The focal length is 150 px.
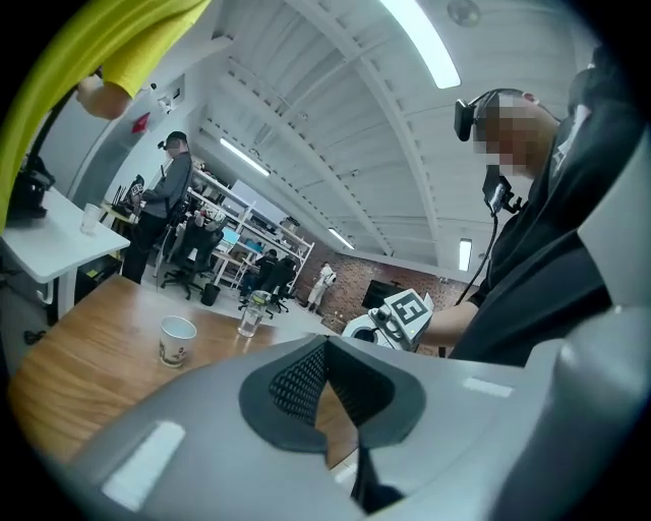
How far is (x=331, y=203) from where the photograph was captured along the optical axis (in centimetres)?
359.9

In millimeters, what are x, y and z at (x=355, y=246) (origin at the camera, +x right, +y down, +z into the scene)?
(1020, -425, 4899)

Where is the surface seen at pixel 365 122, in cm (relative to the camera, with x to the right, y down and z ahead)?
(49.2, -162.3, 142.6)

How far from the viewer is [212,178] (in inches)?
96.49

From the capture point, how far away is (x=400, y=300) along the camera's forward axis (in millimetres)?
270

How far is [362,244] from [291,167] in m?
3.071

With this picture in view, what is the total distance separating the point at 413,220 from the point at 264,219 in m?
3.253

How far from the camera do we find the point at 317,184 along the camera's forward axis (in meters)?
3.119

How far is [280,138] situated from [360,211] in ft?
6.941

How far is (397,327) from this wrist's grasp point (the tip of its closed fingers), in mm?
197

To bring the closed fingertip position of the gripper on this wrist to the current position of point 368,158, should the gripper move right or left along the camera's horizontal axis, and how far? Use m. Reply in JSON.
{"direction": "right", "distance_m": 0.636}

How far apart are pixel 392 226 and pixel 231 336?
3.590 metres

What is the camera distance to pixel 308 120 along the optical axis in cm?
168.9

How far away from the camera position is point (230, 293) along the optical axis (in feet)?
8.919

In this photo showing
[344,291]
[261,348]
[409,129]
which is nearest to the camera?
[261,348]

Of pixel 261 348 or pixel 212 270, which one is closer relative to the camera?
pixel 261 348

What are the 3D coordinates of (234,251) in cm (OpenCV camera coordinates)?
(-212.6, -19.2, 336.1)

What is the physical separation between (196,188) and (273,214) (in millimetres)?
2222

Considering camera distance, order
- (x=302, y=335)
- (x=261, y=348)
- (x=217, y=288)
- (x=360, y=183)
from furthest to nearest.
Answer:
1. (x=360, y=183)
2. (x=217, y=288)
3. (x=302, y=335)
4. (x=261, y=348)

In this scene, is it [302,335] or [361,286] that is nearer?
[302,335]

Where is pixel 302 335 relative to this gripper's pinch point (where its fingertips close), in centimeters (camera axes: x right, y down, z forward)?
(-12.5, 36.3, 68.4)

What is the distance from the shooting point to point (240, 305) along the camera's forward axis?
247.0 cm

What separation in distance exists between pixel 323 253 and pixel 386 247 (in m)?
2.394

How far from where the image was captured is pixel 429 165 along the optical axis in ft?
5.002

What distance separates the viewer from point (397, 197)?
2416 mm

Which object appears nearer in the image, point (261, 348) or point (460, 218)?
point (261, 348)

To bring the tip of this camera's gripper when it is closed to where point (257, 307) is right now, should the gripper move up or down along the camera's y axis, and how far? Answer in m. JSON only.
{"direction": "down", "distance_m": 0.113}
